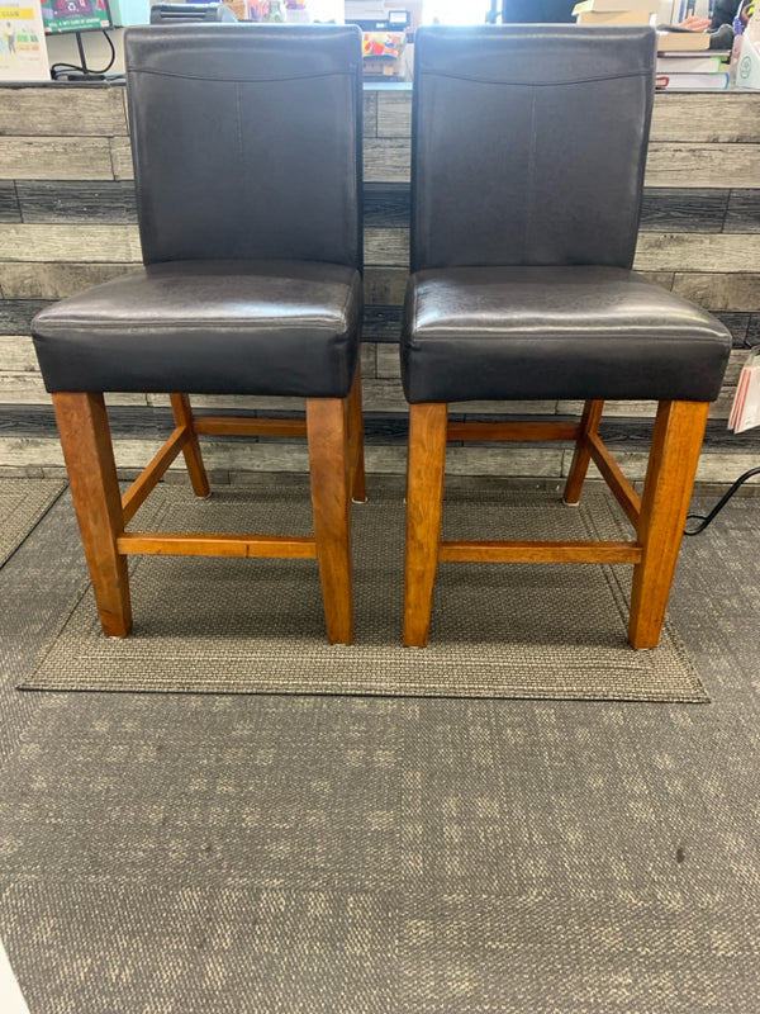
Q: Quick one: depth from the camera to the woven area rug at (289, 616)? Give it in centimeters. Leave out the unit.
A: 169.6
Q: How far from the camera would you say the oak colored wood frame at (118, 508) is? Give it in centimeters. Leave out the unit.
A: 158.0
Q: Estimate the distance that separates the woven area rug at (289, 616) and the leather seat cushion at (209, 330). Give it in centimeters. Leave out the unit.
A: 54.9
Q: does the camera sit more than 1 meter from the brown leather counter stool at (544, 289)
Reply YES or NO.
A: YES
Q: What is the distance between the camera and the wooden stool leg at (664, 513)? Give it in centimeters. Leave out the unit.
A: 151.0
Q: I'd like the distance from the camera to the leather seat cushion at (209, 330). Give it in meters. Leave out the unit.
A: 1.371
